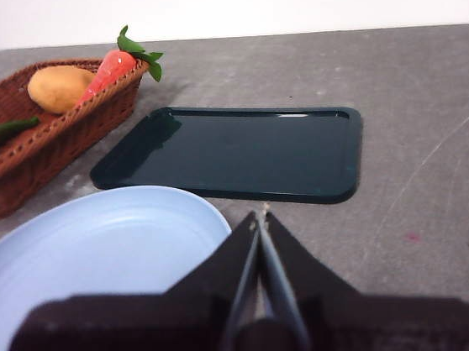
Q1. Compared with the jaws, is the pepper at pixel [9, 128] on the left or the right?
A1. Left, as far as I can tell.

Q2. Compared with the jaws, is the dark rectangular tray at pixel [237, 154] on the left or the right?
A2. Left, as far as I can tell.

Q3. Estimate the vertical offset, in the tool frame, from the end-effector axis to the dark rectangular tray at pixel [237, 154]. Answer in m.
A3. Move 0.075 m down.

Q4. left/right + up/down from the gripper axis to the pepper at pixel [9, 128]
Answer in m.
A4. The in-plane displacement from the gripper axis to the pepper at pixel [9, 128] amounts to 0.302 m left and 0.071 m down.

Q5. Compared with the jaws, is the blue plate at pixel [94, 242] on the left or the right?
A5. Left, as far as I can tell.

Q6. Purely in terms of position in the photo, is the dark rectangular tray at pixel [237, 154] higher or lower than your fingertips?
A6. The dark rectangular tray at pixel [237, 154] is higher in the photo.

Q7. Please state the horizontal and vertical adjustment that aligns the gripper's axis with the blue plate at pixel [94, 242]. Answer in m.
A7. It's 0.136 m left and 0.114 m down in the gripper's frame.

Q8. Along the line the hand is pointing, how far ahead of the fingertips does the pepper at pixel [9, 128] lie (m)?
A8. 0.323 m or so.

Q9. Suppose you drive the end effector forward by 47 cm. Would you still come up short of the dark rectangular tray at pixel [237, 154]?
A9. no

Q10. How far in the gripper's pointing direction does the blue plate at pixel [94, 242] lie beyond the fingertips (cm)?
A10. Looks like 15.0 cm.

